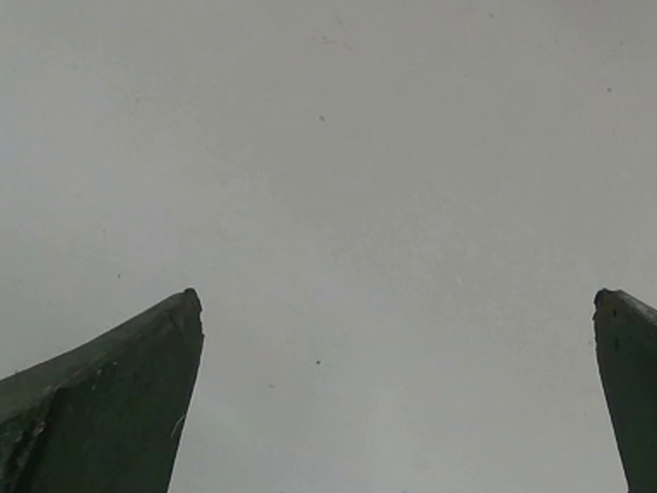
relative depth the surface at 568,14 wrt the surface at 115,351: 25.3 cm
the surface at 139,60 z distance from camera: 31.2 cm
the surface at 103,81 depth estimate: 30.7 cm
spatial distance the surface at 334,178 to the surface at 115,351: 21.8 cm
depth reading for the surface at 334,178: 32.0 cm
